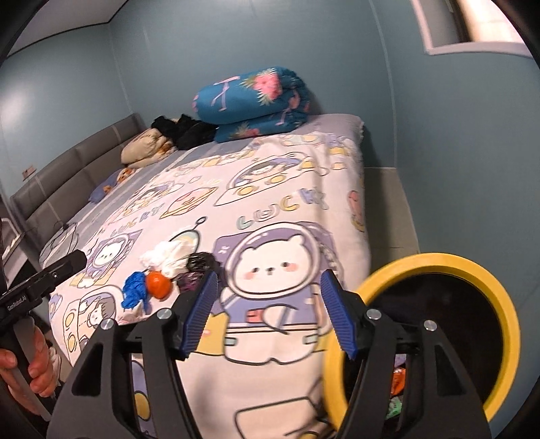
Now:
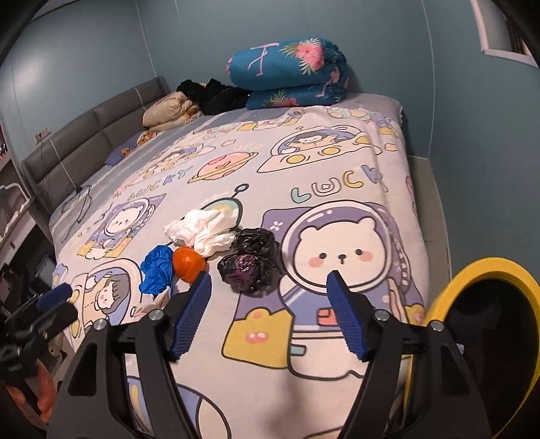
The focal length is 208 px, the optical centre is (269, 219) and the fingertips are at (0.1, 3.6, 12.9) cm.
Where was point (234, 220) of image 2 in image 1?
[192, 248]
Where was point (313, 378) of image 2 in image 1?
[241, 362]
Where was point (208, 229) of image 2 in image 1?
[172, 256]
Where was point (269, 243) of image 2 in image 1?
[209, 262]
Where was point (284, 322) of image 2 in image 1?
[222, 321]
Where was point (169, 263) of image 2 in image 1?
[143, 284]
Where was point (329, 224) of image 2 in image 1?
[264, 244]
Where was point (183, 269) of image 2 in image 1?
[153, 287]
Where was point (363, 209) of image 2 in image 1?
[294, 229]
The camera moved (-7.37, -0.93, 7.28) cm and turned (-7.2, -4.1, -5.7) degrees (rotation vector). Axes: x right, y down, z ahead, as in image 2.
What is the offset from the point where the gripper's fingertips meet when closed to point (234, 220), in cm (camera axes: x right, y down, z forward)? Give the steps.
Match in image 1: (192, 248)
Lens distortion: too large to triangulate
Depth: about 34.2 cm
Right of the camera = (x - centre x) * depth / focal length = (234 - 269) * 34.2 / 208 = -5.8 cm
Down from the camera = (y - centre y) * depth / focal length = (220 - 219) * 34.2 / 208 = 0.2 cm
From the fingertips = (right, down, depth) - fingertips = (-5.8, 0.2, 34.2) - (0.1, 3.6, 12.9) = (-5.9, -3.4, 21.3) cm
If I closed now, would that point be between the fingertips? no
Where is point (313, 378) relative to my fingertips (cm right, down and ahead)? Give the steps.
Match in image 1: (241, 362)
Lens distortion: too large to triangulate
Depth: about 14.8 cm
Right of the camera: about 4.1 cm
Down from the camera: about 14.8 cm
From the fingertips = (right, down, depth) - fingertips = (4.1, 14.8, 14.8) - (0.1, 3.6, 12.9) = (4.0, 11.2, 1.9) cm
If I closed now, would that point be between the fingertips? no
